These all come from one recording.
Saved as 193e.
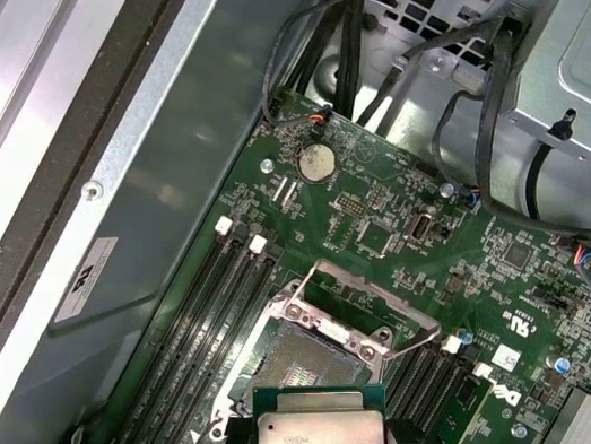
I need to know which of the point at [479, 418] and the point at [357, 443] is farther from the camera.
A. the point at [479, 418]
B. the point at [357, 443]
A.
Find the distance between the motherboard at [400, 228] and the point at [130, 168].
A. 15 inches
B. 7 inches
B.
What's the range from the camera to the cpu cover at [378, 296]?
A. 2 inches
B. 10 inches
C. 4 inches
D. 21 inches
B.
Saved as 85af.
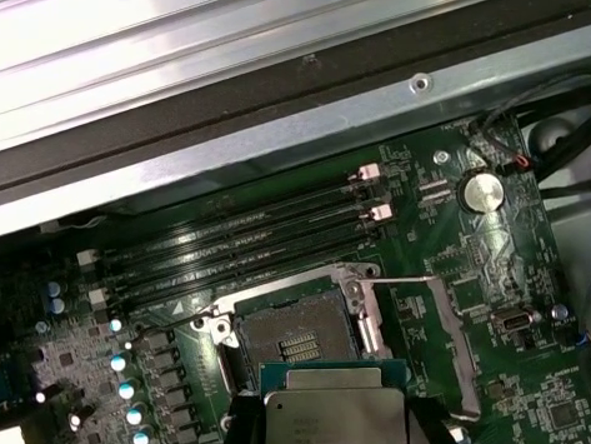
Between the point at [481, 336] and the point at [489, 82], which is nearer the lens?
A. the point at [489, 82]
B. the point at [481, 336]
A.
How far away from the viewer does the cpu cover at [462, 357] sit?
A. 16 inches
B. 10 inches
B.
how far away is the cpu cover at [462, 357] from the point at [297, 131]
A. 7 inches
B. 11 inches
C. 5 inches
A.
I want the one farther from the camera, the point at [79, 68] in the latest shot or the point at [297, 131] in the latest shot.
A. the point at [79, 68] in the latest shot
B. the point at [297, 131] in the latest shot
A.
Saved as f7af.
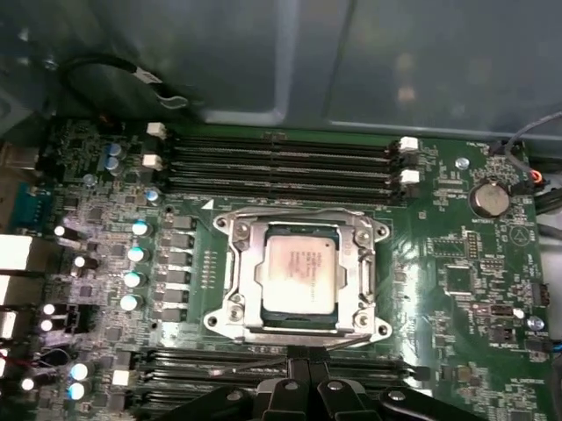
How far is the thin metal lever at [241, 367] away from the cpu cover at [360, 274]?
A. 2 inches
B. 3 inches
B.
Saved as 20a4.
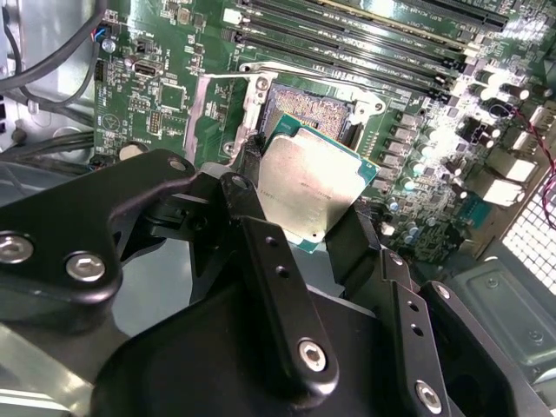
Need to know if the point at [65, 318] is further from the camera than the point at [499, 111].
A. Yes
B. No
B.
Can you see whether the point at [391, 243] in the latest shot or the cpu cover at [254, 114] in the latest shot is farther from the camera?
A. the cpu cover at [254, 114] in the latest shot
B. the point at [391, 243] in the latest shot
B.
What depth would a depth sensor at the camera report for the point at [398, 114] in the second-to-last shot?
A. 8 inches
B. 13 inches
A.
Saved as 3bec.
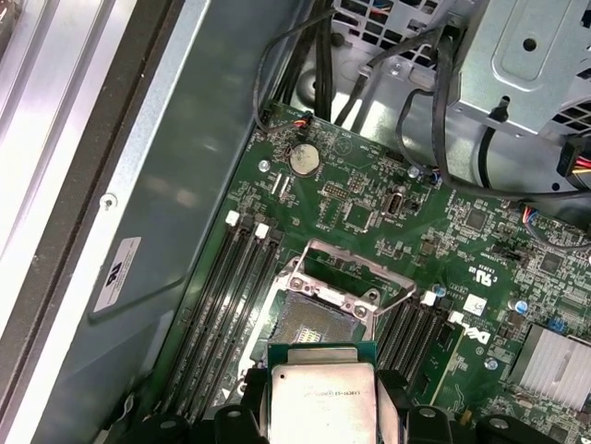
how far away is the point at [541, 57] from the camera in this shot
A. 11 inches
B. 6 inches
B.
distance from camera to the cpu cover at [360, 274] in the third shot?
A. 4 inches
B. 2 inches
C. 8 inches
C.
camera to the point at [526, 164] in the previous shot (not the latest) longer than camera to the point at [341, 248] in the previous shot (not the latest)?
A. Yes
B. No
A.
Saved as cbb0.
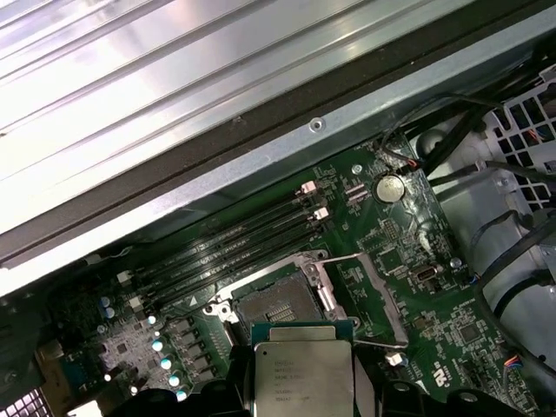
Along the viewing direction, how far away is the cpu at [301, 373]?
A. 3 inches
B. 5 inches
B.
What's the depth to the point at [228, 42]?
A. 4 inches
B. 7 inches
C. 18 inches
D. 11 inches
D.
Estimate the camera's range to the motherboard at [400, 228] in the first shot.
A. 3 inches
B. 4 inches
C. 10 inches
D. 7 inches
C.
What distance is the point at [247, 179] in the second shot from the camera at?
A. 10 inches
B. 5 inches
A.
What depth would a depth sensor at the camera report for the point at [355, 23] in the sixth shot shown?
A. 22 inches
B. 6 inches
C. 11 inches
C.
